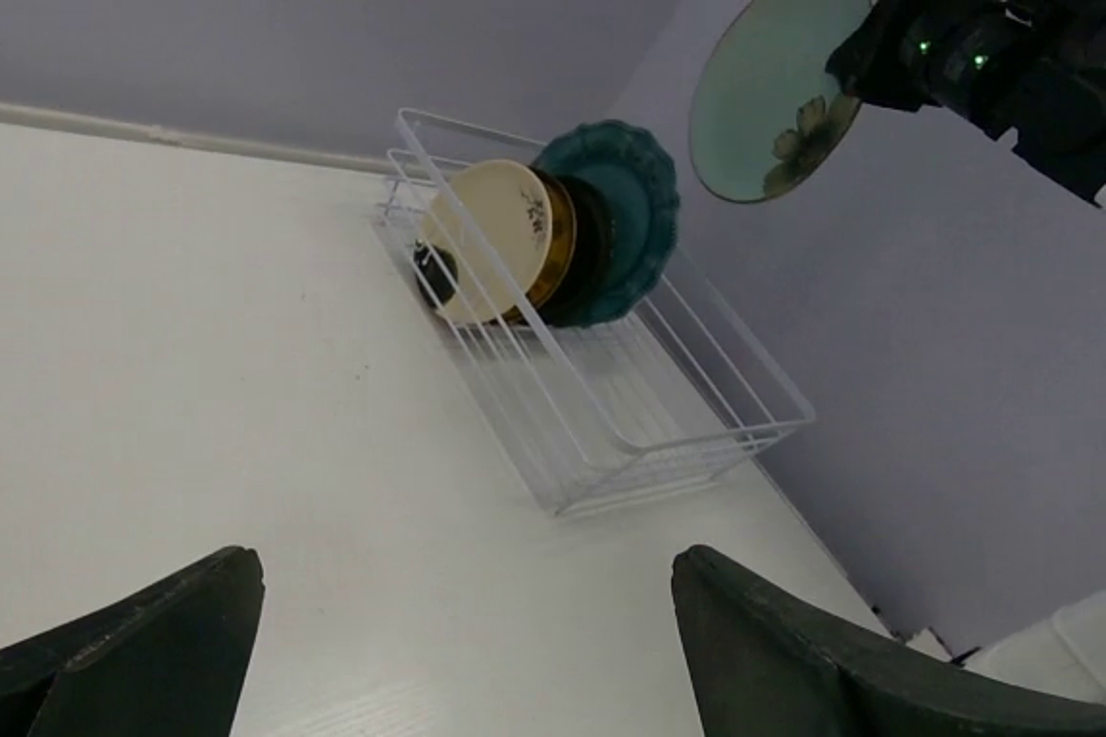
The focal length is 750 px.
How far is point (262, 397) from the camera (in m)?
0.539
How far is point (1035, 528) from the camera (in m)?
0.720
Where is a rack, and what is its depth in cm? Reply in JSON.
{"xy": [658, 399], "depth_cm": 82.7}
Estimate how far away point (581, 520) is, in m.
0.636
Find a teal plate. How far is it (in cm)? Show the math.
Pixel: (616, 158)
Edge pixels: (596, 124), (630, 310)
Size in pixels = √((630 − 596)² + (310 − 124)²) = 189 px
Actual size ≈ 18.3 cm
Depth = focal length × actual size ÷ size in pixels = 750 × 18.3 ÷ 189 = 72.6 cm
